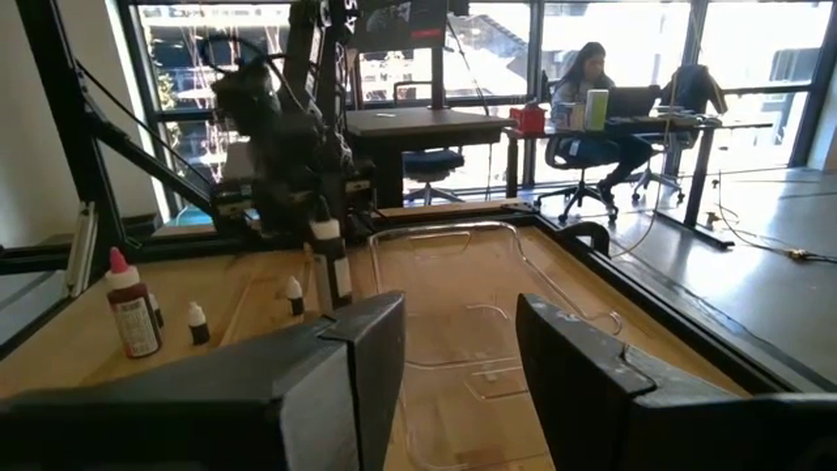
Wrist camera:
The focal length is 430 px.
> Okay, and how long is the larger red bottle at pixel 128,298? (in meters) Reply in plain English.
The longest visible dimension of the larger red bottle at pixel 128,298 is 0.118m.
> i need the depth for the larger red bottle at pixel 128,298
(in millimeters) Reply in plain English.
Looking through the camera, the larger red bottle at pixel 128,298 is about 428mm away.
